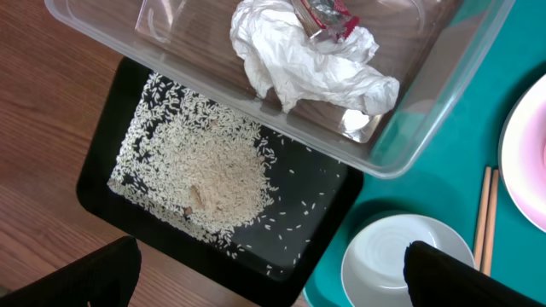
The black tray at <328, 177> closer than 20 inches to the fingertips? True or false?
true
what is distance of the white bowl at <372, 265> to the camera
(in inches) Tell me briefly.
The white bowl at <372, 265> sits about 11.8 inches away.
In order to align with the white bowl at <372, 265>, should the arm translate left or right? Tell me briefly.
I'd say right.
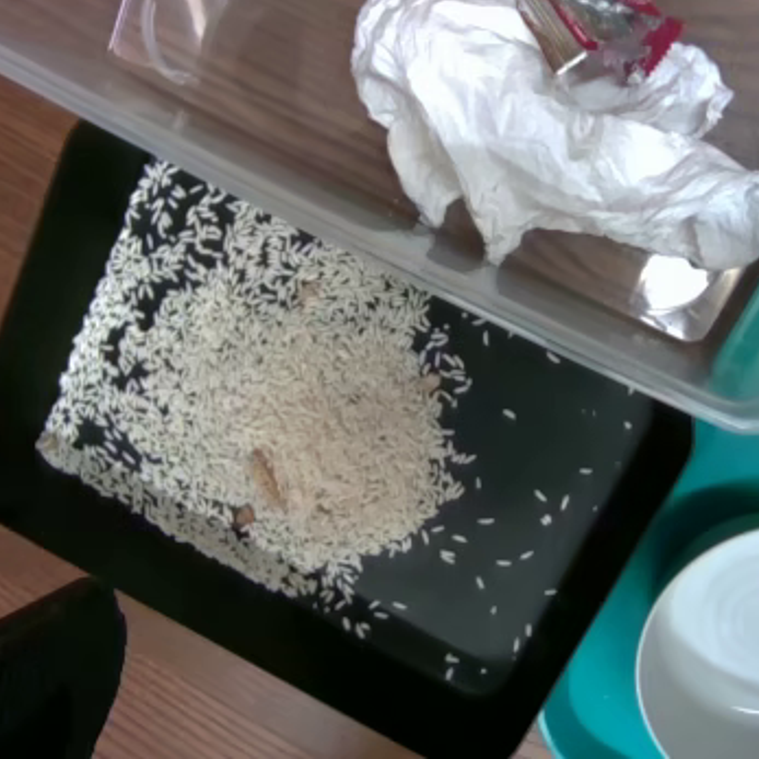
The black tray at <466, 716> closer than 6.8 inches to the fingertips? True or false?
false
